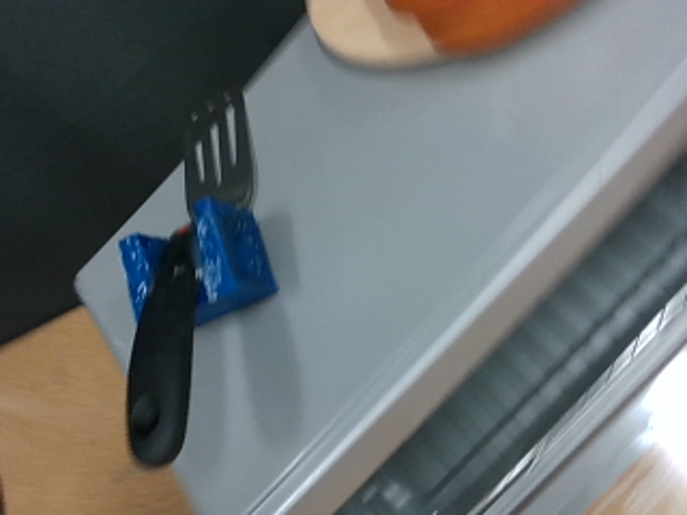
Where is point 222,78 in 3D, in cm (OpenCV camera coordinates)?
(-10.8, -14.5, 53.7)

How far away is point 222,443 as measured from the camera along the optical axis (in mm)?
285

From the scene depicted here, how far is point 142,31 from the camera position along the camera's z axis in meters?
0.48

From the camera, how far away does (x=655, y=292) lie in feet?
1.31

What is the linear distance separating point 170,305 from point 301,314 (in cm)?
6.2

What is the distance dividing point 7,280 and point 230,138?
0.42 metres

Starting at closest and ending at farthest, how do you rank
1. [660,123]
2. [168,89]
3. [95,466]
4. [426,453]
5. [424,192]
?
[660,123] → [424,192] → [426,453] → [168,89] → [95,466]

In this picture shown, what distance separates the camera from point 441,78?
0.989 ft

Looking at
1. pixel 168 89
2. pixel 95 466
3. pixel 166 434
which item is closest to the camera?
pixel 166 434

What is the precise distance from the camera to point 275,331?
11.56 inches

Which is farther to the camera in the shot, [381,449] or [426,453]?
[426,453]

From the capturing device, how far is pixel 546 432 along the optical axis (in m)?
0.38

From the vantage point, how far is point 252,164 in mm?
335

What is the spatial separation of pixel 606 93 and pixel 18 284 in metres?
0.60

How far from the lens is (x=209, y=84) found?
53.8 cm

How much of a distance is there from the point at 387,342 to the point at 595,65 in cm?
14.2

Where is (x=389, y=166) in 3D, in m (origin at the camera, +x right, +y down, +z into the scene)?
(0.016, -0.041, 0.298)

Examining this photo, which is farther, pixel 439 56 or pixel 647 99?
pixel 439 56

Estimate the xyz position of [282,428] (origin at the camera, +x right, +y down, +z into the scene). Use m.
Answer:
(-0.030, 0.072, 0.276)

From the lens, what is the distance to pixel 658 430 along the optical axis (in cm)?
37.9

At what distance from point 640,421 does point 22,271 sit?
565mm

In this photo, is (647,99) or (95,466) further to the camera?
(95,466)

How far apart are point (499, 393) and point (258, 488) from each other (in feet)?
0.65
